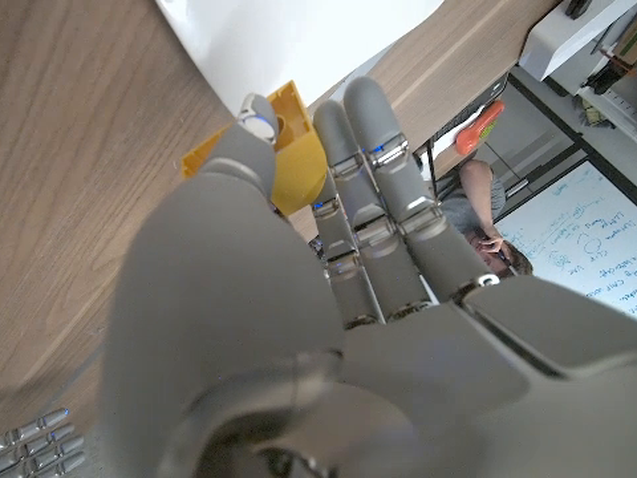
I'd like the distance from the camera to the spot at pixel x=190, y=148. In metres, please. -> 0.249 metres
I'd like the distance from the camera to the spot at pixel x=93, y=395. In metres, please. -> 0.585 metres
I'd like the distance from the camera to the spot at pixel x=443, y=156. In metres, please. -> 1.071 metres
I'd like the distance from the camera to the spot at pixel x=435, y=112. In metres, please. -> 0.477 metres
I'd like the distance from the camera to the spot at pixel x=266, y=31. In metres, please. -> 0.196 metres
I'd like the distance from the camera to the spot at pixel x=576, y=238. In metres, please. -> 1.728 metres
